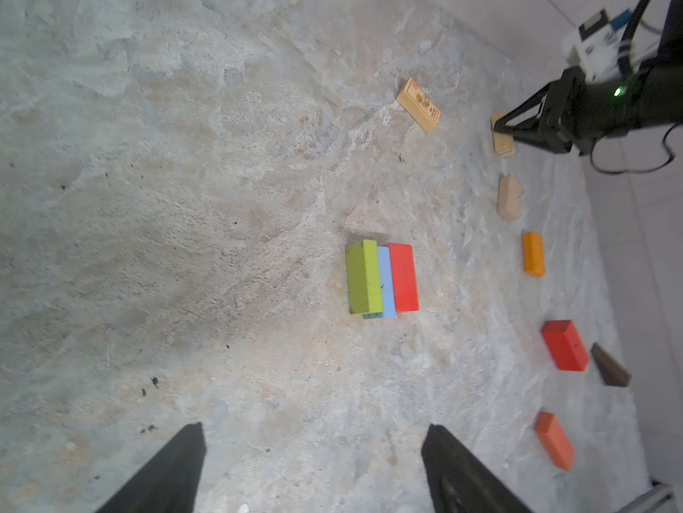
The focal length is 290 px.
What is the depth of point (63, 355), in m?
0.170
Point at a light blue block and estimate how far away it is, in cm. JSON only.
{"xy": [384, 264], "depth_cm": 26.1}
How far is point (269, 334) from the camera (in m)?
0.230
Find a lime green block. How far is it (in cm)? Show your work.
Pixel: (362, 253)
Opposite edges: (347, 278), (379, 275)
Size in the image = √((379 - 347)² + (278 - 275)²) = 32 px
True size ≈ 3.0 cm
Depth = focal length · true size / size in the image = 290 · 3.0 / 32 = 27.2 cm
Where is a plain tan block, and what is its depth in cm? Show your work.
Pixel: (510, 196)
Opposite edges: (509, 221), (511, 175)
Size in the image = √((511 - 509)² + (221 - 175)²) = 46 px
True size ≈ 6.7 cm
Depth = focal length · true size / size in the image = 290 · 6.7 / 46 = 42.2 cm
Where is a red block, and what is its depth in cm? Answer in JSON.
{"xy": [561, 335], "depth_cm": 39.2}
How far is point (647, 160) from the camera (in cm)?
56.5
